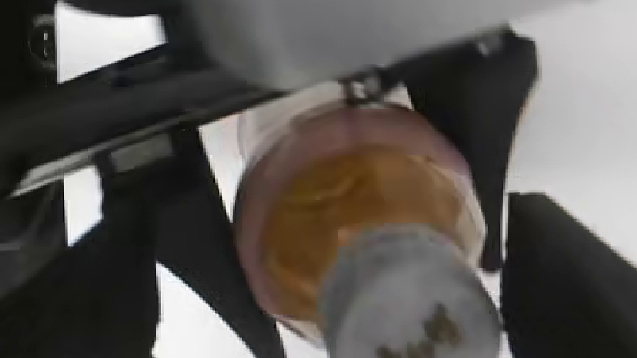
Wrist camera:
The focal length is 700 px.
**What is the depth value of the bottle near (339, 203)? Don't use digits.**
fourteen centimetres

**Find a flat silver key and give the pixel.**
no flat silver key in this image

